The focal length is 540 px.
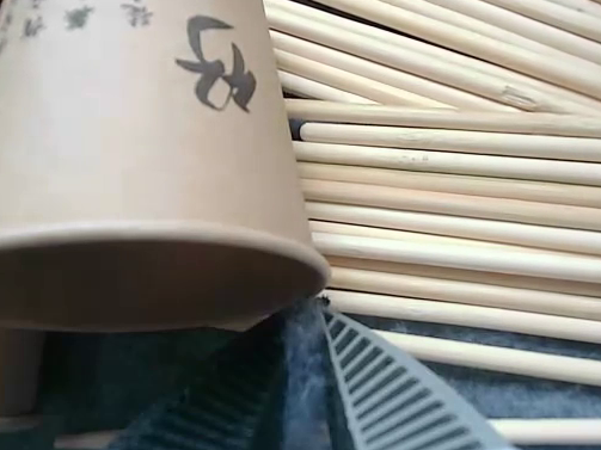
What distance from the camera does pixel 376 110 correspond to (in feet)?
0.470

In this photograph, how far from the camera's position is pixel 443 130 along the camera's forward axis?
14.0 cm

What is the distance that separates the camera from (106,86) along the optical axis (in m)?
0.086

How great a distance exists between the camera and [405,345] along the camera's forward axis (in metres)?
0.132

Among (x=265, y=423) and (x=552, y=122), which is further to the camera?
(x=552, y=122)

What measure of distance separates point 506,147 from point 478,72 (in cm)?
2.2

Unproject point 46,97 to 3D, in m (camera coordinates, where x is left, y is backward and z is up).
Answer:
(0.039, -0.086, 0.020)

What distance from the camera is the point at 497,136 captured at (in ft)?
0.445

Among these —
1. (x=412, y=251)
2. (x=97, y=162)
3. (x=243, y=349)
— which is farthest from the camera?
(x=412, y=251)

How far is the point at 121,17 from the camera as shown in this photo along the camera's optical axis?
92mm

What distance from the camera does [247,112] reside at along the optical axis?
97 millimetres

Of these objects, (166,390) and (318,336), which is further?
(166,390)

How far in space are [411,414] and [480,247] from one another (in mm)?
57

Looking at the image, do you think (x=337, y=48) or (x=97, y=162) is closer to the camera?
(x=97, y=162)

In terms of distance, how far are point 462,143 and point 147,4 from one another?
0.082 m

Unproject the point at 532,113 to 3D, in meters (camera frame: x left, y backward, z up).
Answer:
(-0.059, -0.136, 0.028)

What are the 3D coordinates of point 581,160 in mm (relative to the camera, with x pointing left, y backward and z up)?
(-71, -133, 16)

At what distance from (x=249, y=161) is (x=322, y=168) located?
0.056 meters

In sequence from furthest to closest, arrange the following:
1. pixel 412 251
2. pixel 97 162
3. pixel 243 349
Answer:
pixel 412 251, pixel 243 349, pixel 97 162

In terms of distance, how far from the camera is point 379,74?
14.7 centimetres

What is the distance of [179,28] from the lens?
0.095m

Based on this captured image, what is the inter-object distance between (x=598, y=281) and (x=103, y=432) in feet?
0.435

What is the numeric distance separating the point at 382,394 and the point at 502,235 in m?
0.059
